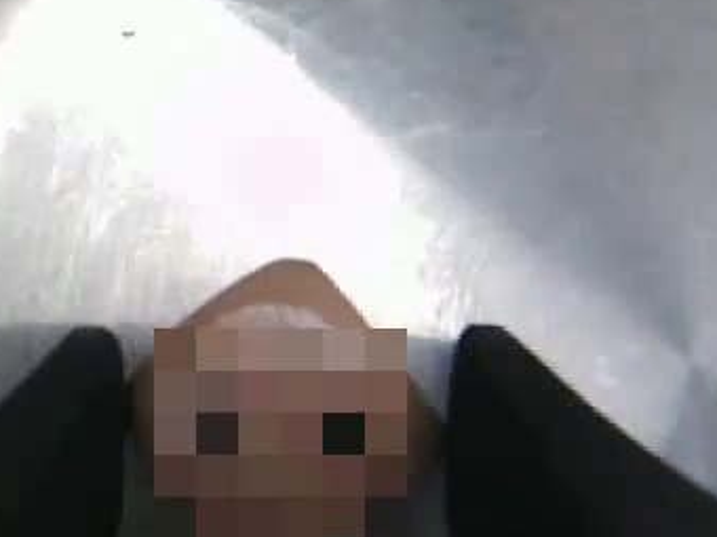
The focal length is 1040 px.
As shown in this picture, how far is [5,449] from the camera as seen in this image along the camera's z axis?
0.285 ft

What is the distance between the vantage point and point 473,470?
0.110 m

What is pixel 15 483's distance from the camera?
0.081 meters

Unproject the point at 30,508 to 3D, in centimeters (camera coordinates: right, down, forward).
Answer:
(-2.5, 1.8, 7.9)

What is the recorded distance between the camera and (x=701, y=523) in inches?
3.19

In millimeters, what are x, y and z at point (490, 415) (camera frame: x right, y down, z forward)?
(12, 14, 103)

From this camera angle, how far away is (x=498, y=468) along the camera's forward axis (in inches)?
3.98

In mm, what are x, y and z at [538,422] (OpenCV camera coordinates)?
(16, 13, 96)

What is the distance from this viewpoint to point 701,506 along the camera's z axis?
84mm

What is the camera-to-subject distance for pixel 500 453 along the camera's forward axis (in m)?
0.100

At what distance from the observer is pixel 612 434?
0.313 feet

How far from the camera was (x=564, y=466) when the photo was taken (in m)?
0.089
